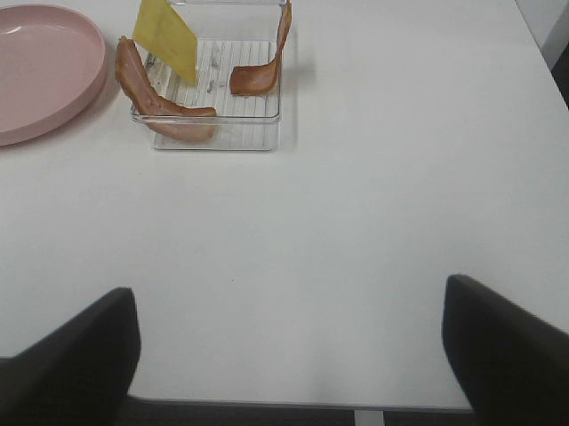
- Which way and how far, horizontally and vertically, to line the fingers up with the bacon strip @ (148,102)?
- 4.5 inches left and 0.3 inches up.
- Which way and how far, horizontally and vertically, to line the fingers up with the yellow cheese slice @ (163,33)?
- 4.5 inches left and 2.5 inches up.
- How far does the TCP still need to travel forward to reach the level of the bacon strip @ (148,102)?
- 12.0 inches.
- how far away is the yellow cheese slice @ (163,33) from the camera in this shot
- 17.9 inches.
